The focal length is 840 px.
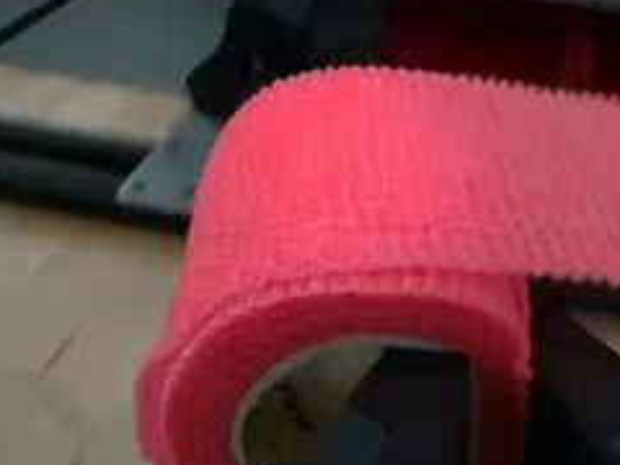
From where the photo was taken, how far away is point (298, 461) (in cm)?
6.6

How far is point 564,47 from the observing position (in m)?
1.73

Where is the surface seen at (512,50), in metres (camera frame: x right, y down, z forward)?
(0.440, -0.395, 1.767)

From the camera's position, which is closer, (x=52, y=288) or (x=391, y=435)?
(x=391, y=435)

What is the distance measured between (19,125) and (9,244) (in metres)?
0.12

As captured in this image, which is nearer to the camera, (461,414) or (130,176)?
(461,414)

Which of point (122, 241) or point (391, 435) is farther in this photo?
point (122, 241)

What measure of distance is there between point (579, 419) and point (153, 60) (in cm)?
262.6

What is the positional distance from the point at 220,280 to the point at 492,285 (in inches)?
1.16

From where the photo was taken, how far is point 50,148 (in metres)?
0.57

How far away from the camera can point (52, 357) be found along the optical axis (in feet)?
1.43

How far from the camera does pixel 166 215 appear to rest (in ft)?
1.69

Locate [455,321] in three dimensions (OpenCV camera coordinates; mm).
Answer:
(15, 9, 86)

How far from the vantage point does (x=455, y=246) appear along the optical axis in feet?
0.29

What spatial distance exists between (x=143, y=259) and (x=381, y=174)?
0.42m

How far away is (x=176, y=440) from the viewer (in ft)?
0.32

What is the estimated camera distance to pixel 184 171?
544mm
